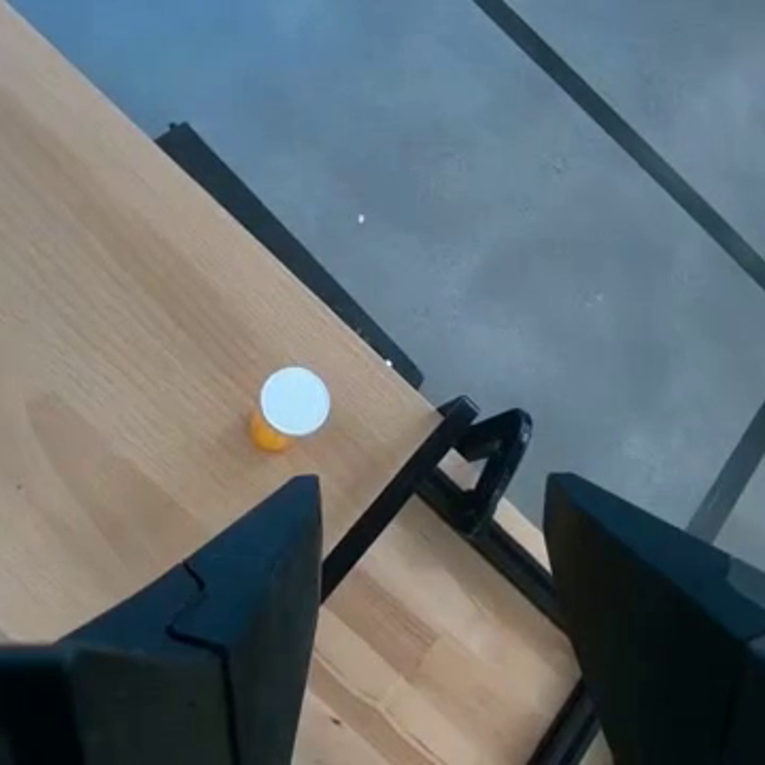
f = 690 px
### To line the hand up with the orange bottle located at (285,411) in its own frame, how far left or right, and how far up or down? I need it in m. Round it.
The gripper should go 0.05 m left and 0.04 m down.

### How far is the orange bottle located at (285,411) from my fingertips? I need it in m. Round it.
It's 0.16 m.

